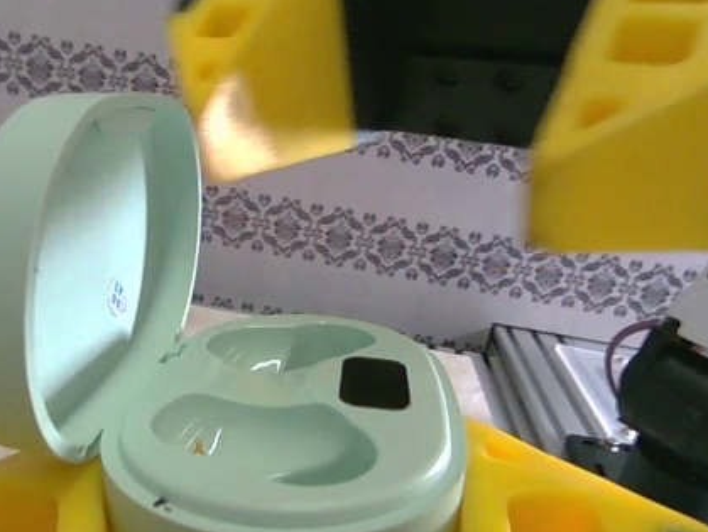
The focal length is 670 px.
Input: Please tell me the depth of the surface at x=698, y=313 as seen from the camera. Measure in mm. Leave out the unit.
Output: 435
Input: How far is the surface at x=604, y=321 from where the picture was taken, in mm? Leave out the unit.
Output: 790
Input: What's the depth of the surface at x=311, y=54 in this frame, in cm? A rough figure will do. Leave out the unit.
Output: 15
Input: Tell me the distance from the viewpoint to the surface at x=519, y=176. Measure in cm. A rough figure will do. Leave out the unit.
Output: 73
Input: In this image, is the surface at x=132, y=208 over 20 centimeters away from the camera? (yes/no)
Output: No.
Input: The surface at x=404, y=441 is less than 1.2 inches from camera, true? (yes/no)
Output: No.
